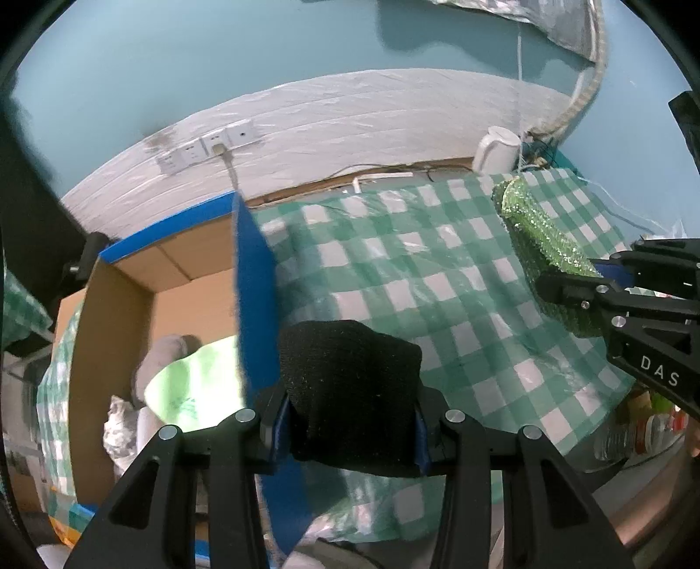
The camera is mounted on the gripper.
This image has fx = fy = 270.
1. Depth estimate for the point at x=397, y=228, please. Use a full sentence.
The photo places the point at x=397, y=228 at a depth of 33 cm.
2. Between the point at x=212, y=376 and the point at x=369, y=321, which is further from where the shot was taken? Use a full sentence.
Between the point at x=369, y=321 and the point at x=212, y=376, the one lying at greater depth is the point at x=369, y=321.
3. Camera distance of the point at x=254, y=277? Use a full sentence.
Measured from the camera, the point at x=254, y=277 is 22 cm away.
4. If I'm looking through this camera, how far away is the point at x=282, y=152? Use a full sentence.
The point at x=282, y=152 lies at roughly 75 cm from the camera.
